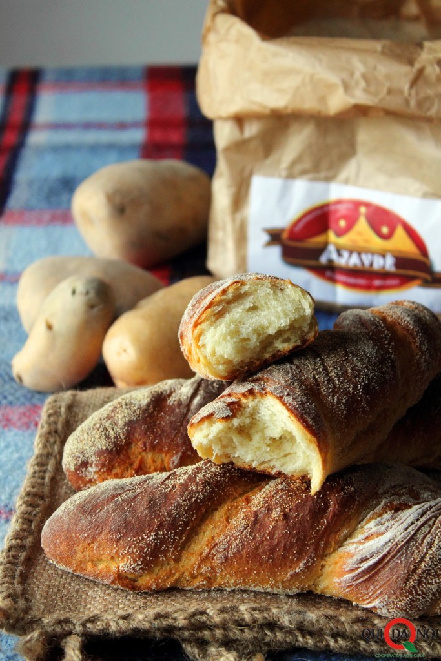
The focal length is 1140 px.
Prompt: Could you estimate how far the cut bread piece @ x=245, y=325 is from the camera? A rough figure will do.
Response: roughly 520 mm

Prompt: How much more distant than the crusty bread loaf @ x=137, y=433 is the potato @ x=84, y=266? A rough figure will do.
Response: roughly 181 mm

Prompt: How far apart are the crusty bread loaf @ x=137, y=433 and the potato @ x=84, y=266 in real space, point to point? A rough figure will do.
Response: roughly 208 mm

Prompt: Estimate how far from the lens pixel x=339, y=479 is. A rough figure will do.
Response: roughly 521 mm

Prompt: Between pixel x=422, y=33 and the cut bread piece @ x=245, y=325, how far is it? A rough figure will do.
Response: roughly 281 mm

